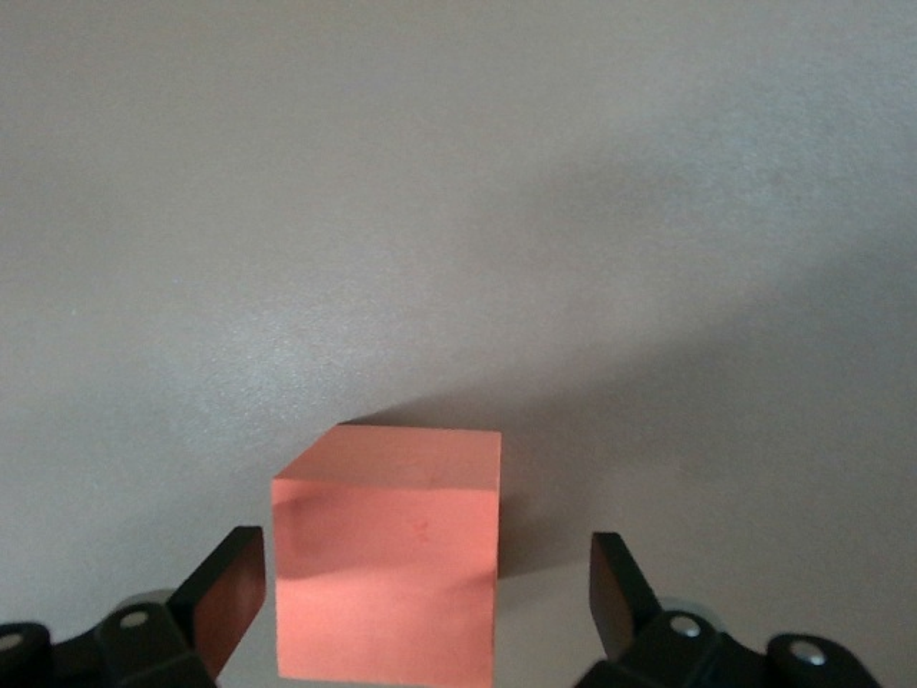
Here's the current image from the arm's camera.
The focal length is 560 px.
### how much do we translate the arm in the plane normal to the approach direction to target the salmon-pink block
Tell me briefly.
About 1.0 cm left and 2.0 cm up.

